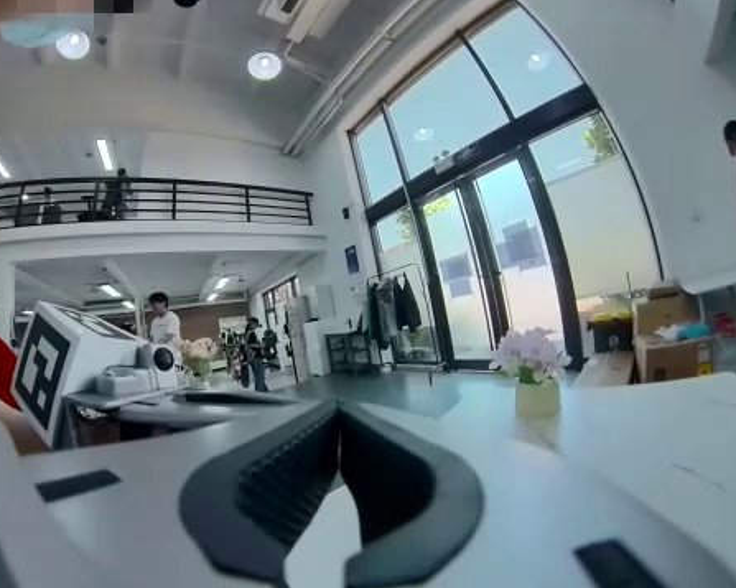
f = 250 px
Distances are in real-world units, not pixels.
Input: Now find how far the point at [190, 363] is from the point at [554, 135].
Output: 3.59 meters
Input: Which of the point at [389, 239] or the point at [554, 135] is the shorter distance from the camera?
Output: the point at [554, 135]
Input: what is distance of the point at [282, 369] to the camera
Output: 4.82 meters
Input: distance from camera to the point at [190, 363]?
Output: 0.87 meters
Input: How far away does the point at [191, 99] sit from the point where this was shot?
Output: 2.95 meters
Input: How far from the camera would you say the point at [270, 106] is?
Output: 3.83 meters
